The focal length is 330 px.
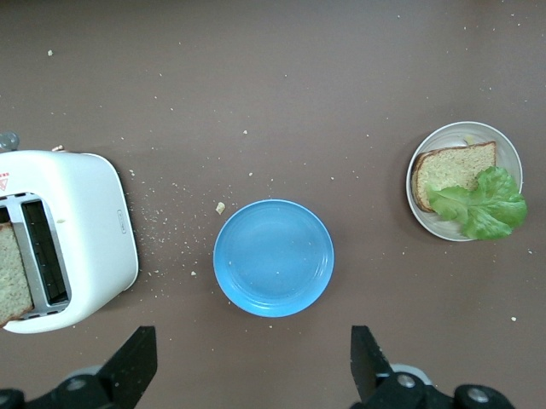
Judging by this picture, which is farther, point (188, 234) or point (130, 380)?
point (188, 234)

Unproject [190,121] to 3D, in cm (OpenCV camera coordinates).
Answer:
(-13.9, -14.2, 53.7)

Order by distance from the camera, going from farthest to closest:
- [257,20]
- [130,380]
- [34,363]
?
[34,363], [257,20], [130,380]

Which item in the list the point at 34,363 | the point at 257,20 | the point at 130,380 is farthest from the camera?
the point at 34,363

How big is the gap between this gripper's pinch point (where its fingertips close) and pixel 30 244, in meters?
0.362

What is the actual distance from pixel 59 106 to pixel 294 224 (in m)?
0.425

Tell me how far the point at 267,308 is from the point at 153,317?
7.82 inches

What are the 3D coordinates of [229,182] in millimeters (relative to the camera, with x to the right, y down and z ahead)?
(-76, -42, 550)

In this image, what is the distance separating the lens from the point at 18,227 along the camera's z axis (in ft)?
1.273

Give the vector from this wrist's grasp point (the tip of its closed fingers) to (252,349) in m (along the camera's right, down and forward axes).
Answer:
(-0.030, 0.187, 0.416)

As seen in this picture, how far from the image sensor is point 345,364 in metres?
0.589

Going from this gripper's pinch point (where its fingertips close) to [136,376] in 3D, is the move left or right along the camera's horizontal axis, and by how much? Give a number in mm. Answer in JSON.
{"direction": "left", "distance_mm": 44}

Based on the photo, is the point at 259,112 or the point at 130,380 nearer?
the point at 130,380

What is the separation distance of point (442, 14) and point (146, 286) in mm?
670

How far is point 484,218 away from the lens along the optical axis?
0.529m

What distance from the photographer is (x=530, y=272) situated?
586mm

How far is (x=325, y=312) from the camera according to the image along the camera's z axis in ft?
1.897

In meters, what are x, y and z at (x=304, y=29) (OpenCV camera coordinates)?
(0.046, -0.289, 0.531)

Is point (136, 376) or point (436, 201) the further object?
point (436, 201)

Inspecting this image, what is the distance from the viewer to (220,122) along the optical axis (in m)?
0.540

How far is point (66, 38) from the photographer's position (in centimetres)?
51.6

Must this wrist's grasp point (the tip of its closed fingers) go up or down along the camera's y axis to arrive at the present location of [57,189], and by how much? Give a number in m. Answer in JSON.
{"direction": "up", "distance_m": 0.084}

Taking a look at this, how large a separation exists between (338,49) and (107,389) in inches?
21.89

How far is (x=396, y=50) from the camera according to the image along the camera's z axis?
0.540 m

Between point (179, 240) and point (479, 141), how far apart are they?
531 millimetres

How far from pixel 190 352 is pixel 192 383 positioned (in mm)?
59

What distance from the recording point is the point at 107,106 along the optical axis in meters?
0.529
